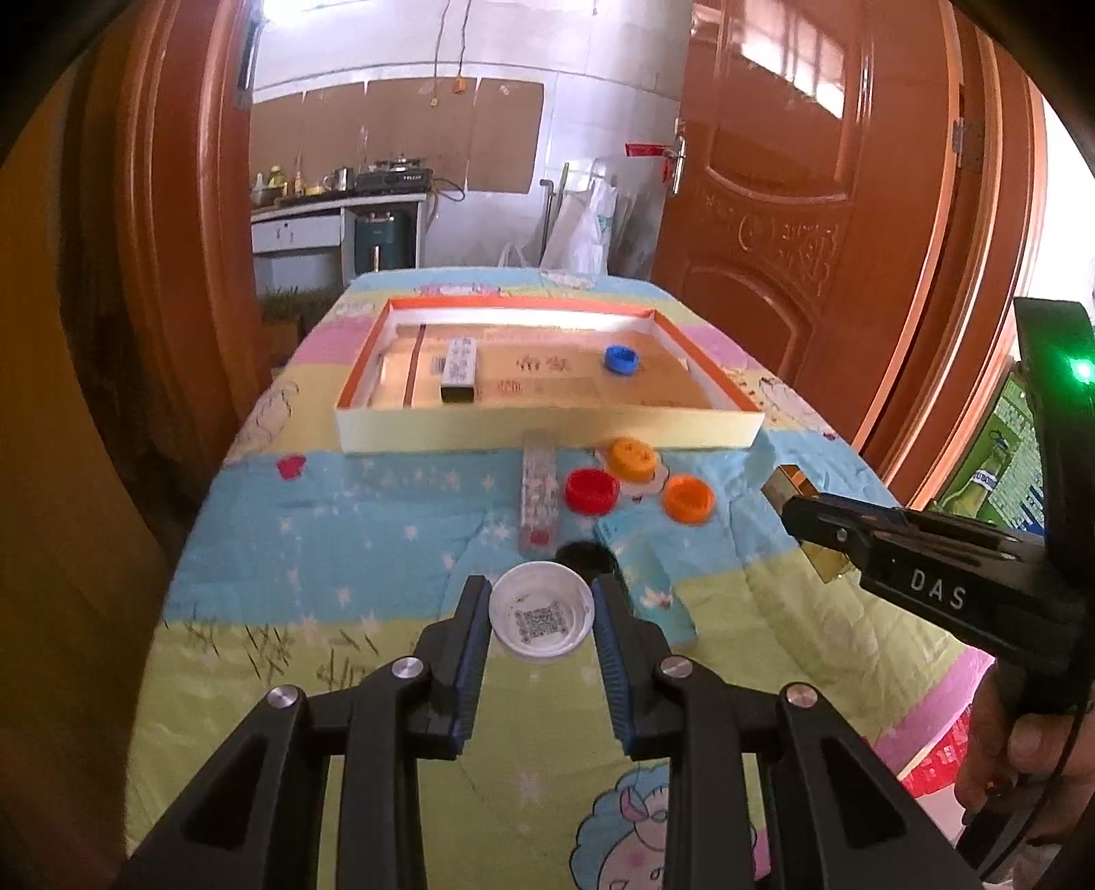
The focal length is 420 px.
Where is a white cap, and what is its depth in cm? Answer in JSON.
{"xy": [540, 608], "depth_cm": 11.6}
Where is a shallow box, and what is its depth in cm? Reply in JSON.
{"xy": [550, 422], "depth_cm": 25.6}
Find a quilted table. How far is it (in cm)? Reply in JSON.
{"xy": [384, 519], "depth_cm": 20.8}
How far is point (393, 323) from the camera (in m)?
0.400
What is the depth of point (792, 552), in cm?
22.1
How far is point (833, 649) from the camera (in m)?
0.170
